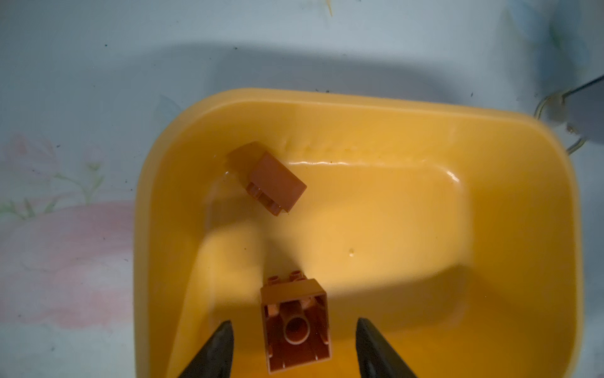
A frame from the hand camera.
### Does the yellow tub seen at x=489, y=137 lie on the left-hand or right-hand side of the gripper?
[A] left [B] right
B

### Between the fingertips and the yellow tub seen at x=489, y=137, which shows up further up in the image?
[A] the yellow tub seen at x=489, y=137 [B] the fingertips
A

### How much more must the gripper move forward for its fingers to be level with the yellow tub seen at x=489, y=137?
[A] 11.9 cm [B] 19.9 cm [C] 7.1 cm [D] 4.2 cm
C

